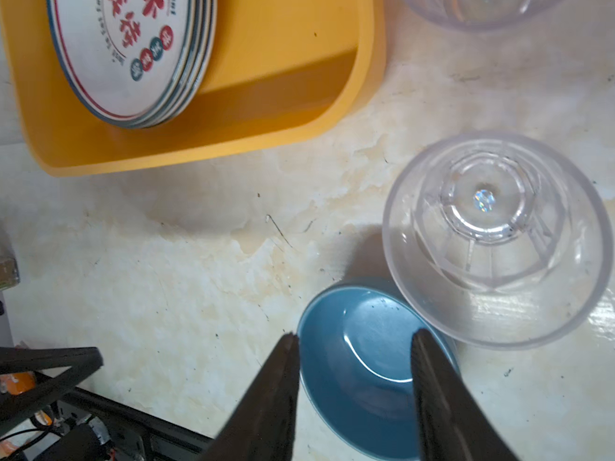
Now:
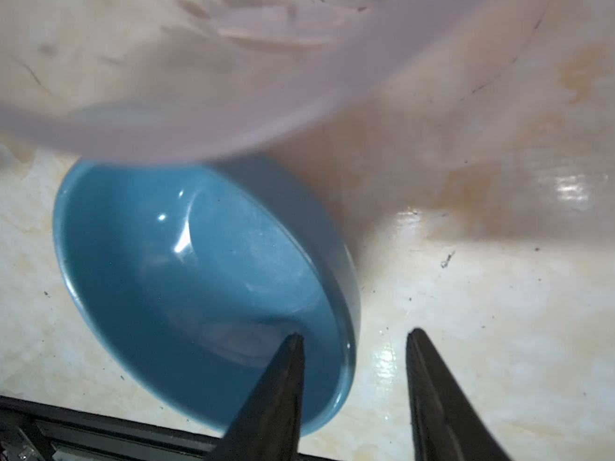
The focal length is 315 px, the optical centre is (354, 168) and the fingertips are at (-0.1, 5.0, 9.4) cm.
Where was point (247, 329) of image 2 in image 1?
[378, 392]
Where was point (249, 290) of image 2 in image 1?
[377, 366]
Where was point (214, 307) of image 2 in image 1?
[361, 377]
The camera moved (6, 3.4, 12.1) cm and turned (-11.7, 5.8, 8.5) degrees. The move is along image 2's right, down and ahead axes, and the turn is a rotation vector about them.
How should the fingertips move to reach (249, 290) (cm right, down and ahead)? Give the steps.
Same point in image 1: (377, 366)
Lens distortion: small
Without the rotation = (377, 366) rotated by (11.7, -5.8, -8.5) degrees = (366, 282)
Shift in x = 366 - 249 = 117 px
Pixels from centre = 366 - 354 = 12 px
Depth = (focal length × move right - pixels from centre × move ahead) / shift = (315 × 6 - 12 × 12.1) / 117 = (1890 - 145.2) / 117 = 1744.8 / 117 = 14.9 cm
Right of the camera ≈ -4.9 cm
Down from the camera ≈ 5.4 cm
Offset = (right, down, depth) - fingertips = (-4.9, 5.4, 14.9) - (-0.1, 5.0, 9.4) = (-4.8, 0.4, 5.5) cm
Between the fingers? no
